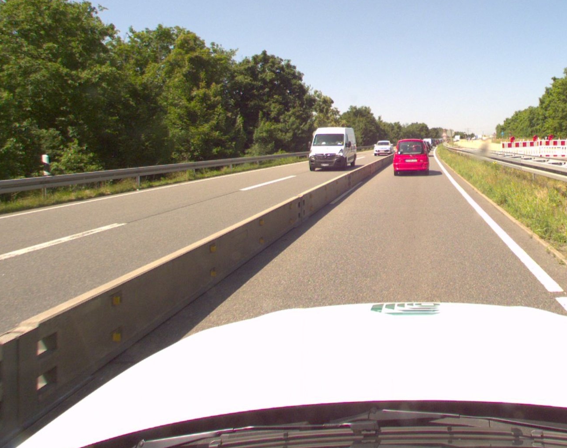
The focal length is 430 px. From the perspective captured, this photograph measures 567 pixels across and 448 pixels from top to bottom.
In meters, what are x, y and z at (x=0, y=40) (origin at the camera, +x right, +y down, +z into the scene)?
(-12.06, -8.16, 21.66)

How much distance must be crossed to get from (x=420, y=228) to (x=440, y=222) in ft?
2.27

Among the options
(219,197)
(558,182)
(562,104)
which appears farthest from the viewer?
(562,104)

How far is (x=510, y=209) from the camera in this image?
7.92 metres

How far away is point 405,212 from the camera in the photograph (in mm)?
8890

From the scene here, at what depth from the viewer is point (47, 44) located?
71.2ft

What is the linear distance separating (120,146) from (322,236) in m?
20.6

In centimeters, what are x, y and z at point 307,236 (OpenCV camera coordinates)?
(45, 19, 734)

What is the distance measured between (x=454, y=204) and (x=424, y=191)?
274cm

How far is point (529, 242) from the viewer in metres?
5.78

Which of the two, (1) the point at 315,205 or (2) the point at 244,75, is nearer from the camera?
(1) the point at 315,205

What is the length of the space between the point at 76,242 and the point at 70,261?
1.37 meters

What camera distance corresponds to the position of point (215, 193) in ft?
48.1

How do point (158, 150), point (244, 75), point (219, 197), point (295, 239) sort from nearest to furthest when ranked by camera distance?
point (295, 239), point (219, 197), point (158, 150), point (244, 75)

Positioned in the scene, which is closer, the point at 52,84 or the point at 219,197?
the point at 219,197

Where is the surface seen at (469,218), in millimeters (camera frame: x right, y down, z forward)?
(3561, -18, 7780)

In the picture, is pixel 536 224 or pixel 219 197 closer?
pixel 536 224

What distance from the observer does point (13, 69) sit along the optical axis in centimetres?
2107

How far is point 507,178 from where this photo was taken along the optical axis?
36.4 ft

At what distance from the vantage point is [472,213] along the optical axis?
831 cm

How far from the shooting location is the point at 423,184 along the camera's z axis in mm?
14469

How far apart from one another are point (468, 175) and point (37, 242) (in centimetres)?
1240

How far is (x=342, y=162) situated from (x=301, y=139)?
24.9m
